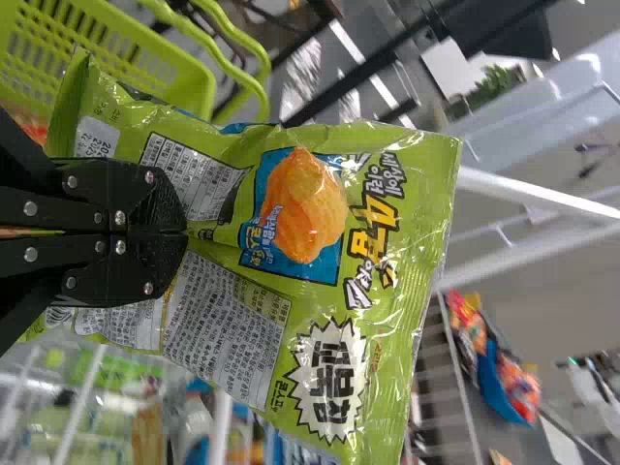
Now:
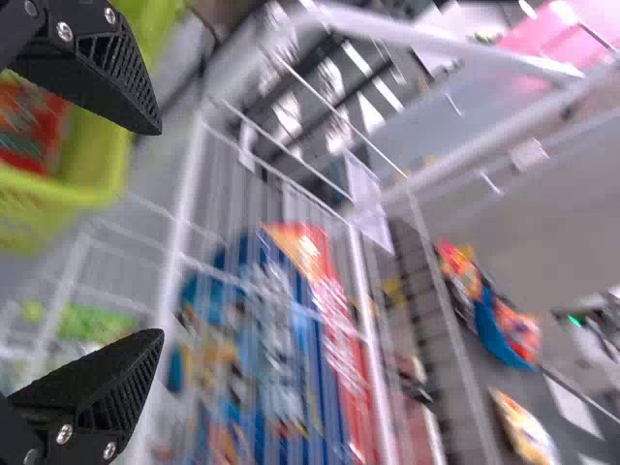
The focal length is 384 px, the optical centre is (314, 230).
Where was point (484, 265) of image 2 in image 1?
[491, 316]
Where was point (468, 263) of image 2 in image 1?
[476, 315]
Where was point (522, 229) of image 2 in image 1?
[532, 284]
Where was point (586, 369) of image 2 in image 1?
[581, 411]
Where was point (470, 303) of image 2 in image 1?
[474, 358]
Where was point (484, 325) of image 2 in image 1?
[487, 380]
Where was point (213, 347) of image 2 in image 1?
[241, 444]
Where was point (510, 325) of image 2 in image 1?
[513, 383]
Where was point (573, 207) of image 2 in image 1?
[585, 269]
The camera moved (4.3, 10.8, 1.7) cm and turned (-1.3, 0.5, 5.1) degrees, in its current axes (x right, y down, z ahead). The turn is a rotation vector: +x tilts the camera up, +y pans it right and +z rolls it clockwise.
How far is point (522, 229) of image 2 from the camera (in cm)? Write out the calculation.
Match in image 1: (532, 284)
Lens distortion: small
Corrected for the turn = (532, 284) rotated by (1.3, -0.5, -5.1) degrees = (531, 256)
Disparity in y = 256 - 229 = 27 px
Pixels from centre = 256 - 230 = 26 px
Depth = (focal length * move down - pixels from centre * move ahead) / disparity = (384 * 10.8 - 26 * 1.7) / 27 = (4147.2 - 44.2) / 27 = 4103 / 27 = 152.0 cm
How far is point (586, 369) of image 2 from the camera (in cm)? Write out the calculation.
Match in image 1: (581, 411)
Lens distortion: small
Corrected for the turn = (581, 411) rotated by (1.3, -0.5, -5.1) degrees = (588, 376)
Disparity in y = 376 - 369 = 7 px, too small to triangulate
Depth ~ 606.1 cm
